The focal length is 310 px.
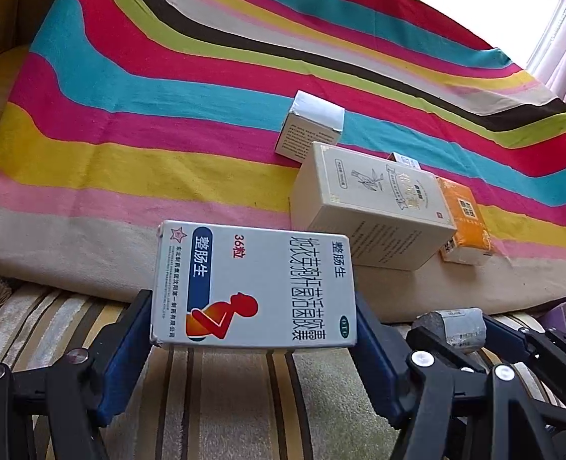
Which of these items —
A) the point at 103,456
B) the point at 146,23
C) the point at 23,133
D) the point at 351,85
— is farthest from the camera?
the point at 351,85

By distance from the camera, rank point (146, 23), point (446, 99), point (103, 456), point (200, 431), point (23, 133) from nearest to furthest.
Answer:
point (103, 456) → point (200, 431) → point (23, 133) → point (146, 23) → point (446, 99)

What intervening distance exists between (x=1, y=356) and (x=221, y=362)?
0.108 metres

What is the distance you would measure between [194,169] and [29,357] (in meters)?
0.157

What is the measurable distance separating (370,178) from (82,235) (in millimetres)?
169

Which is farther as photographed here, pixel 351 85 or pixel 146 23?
pixel 351 85

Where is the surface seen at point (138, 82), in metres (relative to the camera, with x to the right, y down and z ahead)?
(-0.133, -0.139, 0.244)

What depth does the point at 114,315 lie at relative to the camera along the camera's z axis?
13.6 centimetres

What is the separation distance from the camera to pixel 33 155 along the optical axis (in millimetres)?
161

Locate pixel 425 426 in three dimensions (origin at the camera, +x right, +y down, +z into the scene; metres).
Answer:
(0.033, 0.044, 0.055)

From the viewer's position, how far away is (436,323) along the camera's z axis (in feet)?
0.471

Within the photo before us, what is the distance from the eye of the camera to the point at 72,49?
7.00 inches

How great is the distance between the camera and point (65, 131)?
0.183m

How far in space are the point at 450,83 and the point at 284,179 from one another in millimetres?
553

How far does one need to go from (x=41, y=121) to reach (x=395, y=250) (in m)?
0.263

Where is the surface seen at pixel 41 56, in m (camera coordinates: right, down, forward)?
(-0.175, -0.127, 0.149)

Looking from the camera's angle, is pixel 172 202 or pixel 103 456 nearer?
pixel 103 456

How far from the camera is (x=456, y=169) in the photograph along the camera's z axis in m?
0.322

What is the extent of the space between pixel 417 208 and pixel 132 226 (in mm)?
167

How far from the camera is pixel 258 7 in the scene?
0.428 metres

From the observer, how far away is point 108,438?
7.7 centimetres

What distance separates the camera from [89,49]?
0.202 metres

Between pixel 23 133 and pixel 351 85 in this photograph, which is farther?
pixel 351 85
